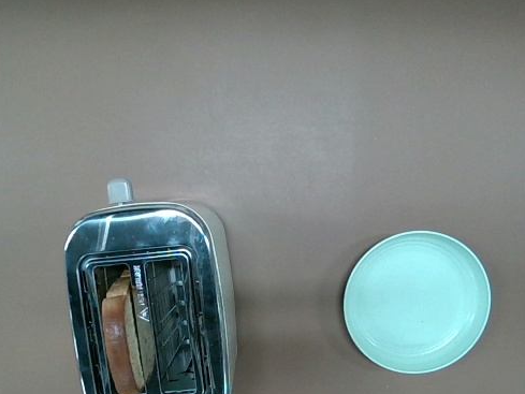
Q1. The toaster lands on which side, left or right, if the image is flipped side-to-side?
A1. right

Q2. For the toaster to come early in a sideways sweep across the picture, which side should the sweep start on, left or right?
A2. left

